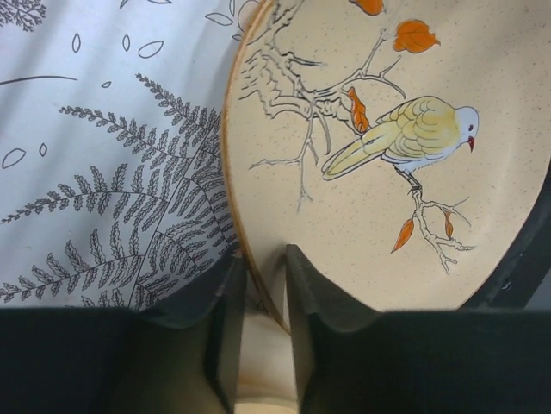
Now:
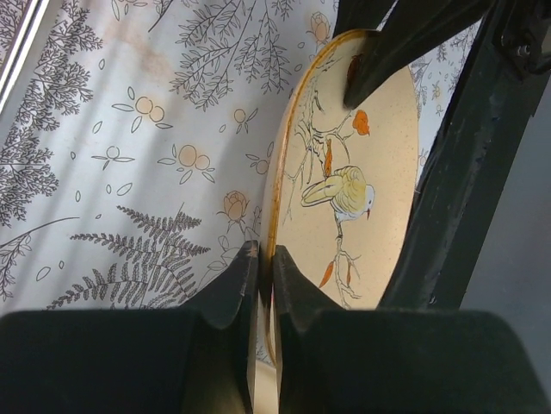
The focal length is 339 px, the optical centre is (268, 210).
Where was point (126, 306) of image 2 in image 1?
[135, 231]
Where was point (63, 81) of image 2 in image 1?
out of view
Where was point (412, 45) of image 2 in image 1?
moved
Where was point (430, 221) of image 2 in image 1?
hidden
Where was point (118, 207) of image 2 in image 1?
[138, 76]
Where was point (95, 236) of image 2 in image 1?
[98, 115]
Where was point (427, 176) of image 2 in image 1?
hidden
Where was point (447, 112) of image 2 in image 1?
out of view
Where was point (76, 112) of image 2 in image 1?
out of view
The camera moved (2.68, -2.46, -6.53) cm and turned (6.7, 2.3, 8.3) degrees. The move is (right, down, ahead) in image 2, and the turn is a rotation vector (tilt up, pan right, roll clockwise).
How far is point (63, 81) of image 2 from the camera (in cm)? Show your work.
Same point in image 1: out of view, so can't triangulate
Estimated depth ~ 16.9 cm
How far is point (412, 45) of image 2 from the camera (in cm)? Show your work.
Same point in image 1: it moved, so can't triangulate
Estimated depth ~ 16.1 cm
